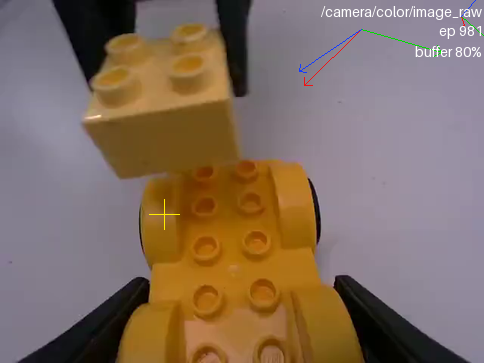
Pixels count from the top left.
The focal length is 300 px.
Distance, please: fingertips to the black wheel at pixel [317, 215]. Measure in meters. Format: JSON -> {"value_m": 0.035}
